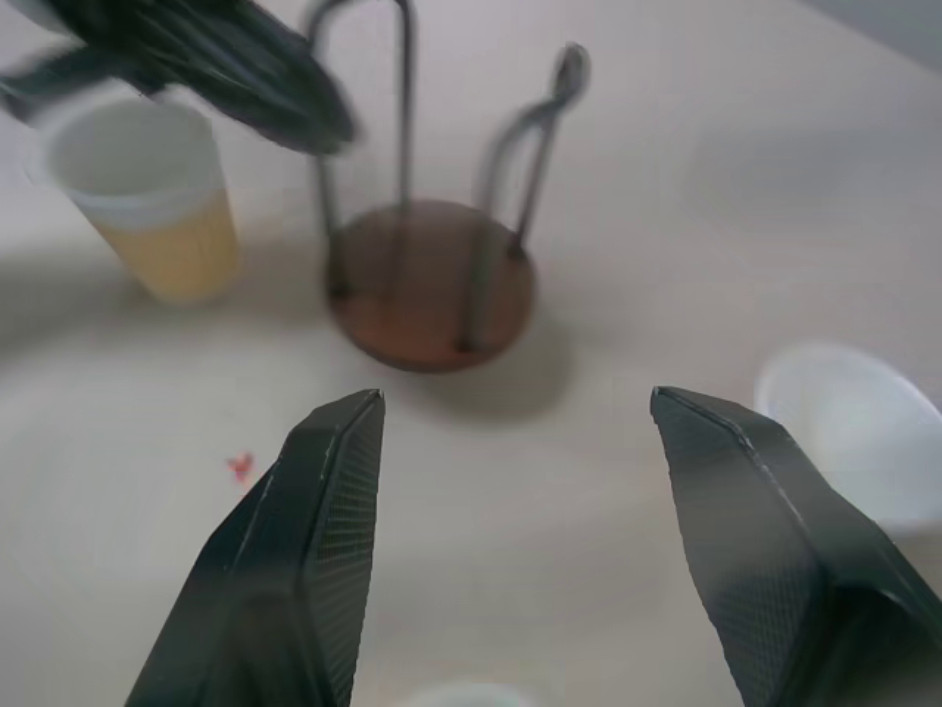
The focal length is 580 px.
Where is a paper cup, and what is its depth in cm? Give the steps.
Pixel: (152, 221)
Opposite edges: (105, 238), (211, 133)
Size in the image = √((211 − 105)² + (238 − 133)²) = 149 px
Real size ≈ 7.0 cm
Depth = focal length × real size ÷ size in the image = 580 × 7.0 ÷ 149 = 27.2 cm
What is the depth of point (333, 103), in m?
0.19
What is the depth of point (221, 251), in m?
0.30
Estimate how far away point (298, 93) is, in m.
0.19
